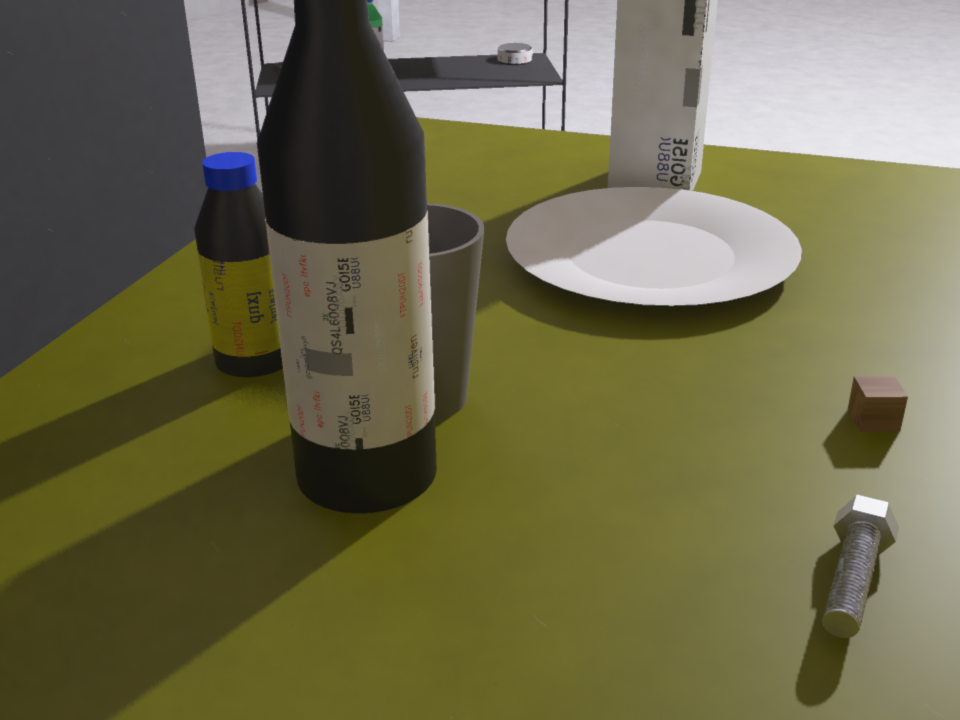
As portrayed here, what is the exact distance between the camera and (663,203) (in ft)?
2.897

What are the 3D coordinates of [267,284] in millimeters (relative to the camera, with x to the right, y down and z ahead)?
(-128, -45, 645)

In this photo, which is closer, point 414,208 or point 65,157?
point 414,208

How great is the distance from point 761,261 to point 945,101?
289.4 centimetres

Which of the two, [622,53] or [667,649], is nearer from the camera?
[667,649]

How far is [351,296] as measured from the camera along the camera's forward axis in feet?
1.600

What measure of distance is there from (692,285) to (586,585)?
1.066 feet

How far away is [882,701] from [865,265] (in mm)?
436

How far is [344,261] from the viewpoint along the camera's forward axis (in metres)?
0.479

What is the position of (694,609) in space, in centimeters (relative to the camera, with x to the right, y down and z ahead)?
(9.7, 11.3, 48.6)

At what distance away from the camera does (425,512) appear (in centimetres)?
55.0

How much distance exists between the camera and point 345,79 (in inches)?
17.84

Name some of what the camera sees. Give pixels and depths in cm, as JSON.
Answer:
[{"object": "bolt", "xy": [857, 561], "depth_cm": 48.4}, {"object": "bottle", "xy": [237, 268], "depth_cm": 63.2}]

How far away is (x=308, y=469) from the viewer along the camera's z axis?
548 millimetres

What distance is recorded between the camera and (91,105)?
3.439ft

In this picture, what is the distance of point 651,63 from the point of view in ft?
2.846

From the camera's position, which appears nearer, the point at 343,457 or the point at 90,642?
the point at 90,642

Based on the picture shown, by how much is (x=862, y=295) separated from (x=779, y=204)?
173 mm
